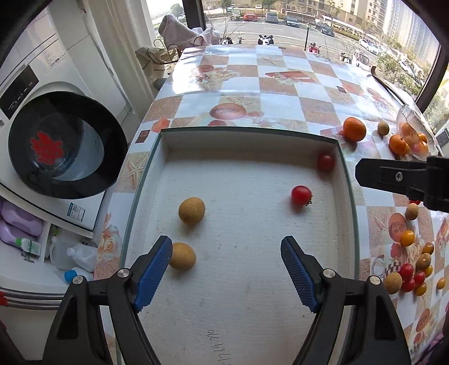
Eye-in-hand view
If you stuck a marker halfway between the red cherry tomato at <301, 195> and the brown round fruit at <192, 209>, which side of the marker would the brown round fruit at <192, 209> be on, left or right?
left
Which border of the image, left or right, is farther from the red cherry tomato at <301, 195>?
left
